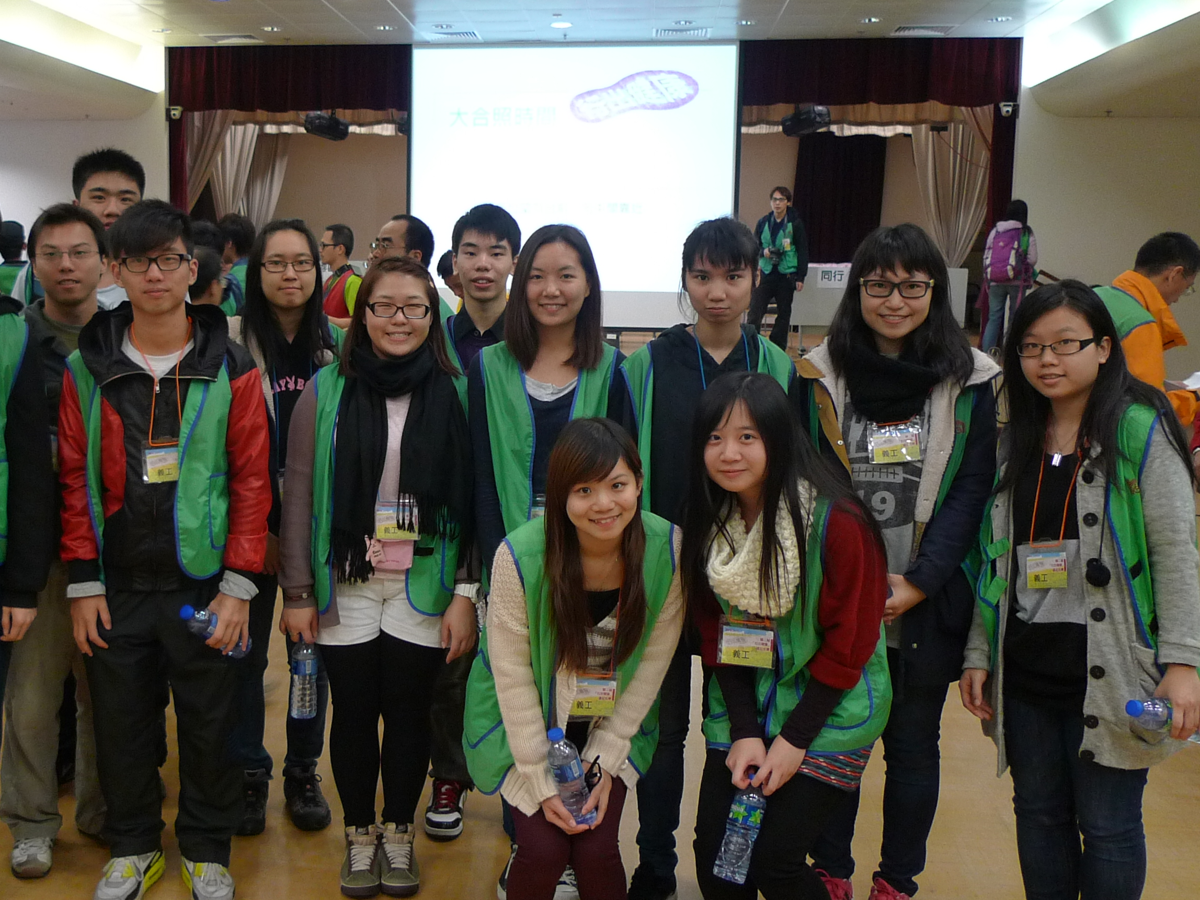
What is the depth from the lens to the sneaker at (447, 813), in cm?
371.3
